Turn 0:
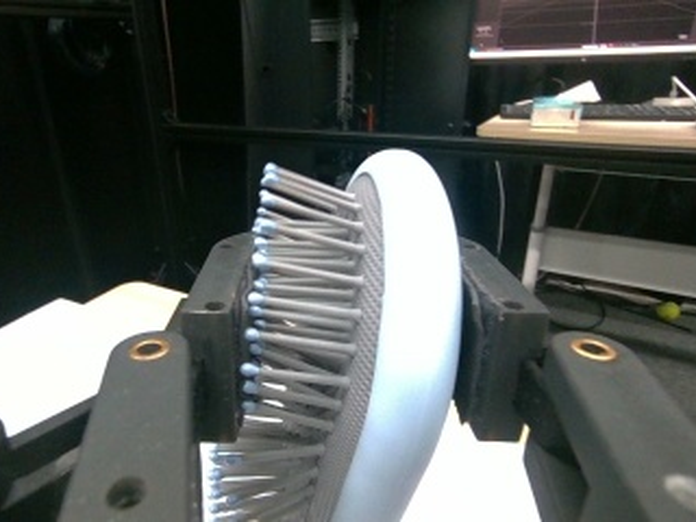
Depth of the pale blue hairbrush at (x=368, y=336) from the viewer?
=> 85 millimetres.
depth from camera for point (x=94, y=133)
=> 1256 millimetres.
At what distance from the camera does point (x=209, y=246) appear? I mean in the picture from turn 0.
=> 1463 millimetres.
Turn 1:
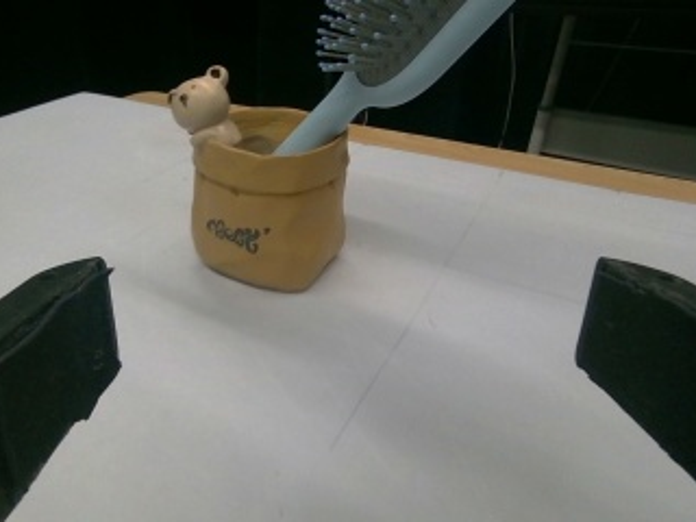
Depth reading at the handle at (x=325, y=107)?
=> 219 millimetres.
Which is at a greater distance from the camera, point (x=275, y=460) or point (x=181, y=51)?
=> Point (x=181, y=51).
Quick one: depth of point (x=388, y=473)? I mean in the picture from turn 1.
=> 166 millimetres.
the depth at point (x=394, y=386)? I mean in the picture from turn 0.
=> 79 millimetres.
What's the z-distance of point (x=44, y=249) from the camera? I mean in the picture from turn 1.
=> 274 millimetres.
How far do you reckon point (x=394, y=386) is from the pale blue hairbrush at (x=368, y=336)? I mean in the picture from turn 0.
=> 10 millimetres.
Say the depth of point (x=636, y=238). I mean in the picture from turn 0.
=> 1496 millimetres.
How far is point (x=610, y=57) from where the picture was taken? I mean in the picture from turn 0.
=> 1274 millimetres.
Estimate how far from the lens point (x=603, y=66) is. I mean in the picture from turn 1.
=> 1449 millimetres.
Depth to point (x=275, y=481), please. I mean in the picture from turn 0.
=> 91 millimetres.
